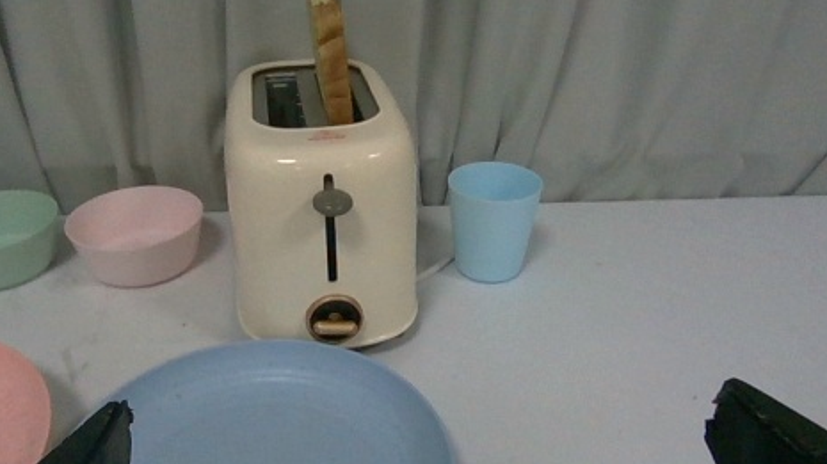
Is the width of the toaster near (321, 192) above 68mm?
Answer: yes
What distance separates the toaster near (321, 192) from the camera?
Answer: Around 432mm.
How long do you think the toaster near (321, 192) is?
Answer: About 178mm, I think.
